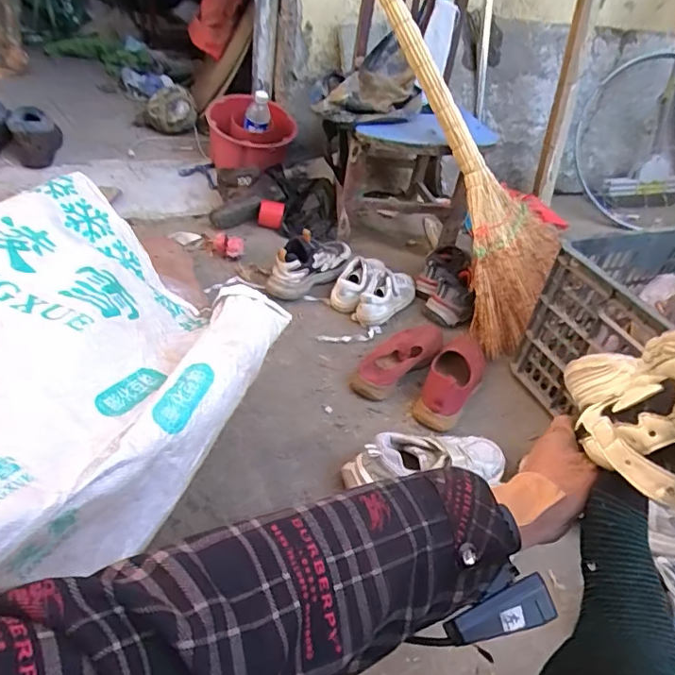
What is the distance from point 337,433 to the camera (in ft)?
2.829

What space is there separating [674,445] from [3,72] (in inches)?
87.98

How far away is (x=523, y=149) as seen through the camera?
5.442 ft

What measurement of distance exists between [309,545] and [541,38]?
1723mm

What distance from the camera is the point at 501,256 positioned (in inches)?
43.12

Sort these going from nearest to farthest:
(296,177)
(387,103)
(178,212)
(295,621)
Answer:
(295,621), (387,103), (178,212), (296,177)

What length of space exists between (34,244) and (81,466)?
12.31 inches

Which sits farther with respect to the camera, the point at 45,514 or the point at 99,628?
the point at 45,514

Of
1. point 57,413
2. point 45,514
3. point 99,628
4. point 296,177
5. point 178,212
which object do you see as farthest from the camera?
point 296,177

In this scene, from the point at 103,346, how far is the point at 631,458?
0.493m

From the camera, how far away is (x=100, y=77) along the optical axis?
198.4 cm

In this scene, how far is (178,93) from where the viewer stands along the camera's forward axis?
4.933 feet

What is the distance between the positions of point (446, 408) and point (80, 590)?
0.718 meters

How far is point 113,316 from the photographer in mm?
603

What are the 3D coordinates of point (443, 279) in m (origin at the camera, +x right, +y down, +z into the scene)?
(0.215, -0.118, 1.089)

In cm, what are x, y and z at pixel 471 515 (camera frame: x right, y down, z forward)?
(8.3, 11.0, 33.5)

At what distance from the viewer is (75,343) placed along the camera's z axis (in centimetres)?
54.2

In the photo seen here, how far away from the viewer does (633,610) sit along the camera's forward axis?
350mm

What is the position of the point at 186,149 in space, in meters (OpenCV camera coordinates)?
(-0.439, -0.547, 1.532)

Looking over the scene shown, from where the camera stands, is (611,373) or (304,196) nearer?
(611,373)

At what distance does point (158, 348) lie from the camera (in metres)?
0.629

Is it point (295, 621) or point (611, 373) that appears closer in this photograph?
point (295, 621)

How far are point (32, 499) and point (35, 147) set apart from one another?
1210 mm
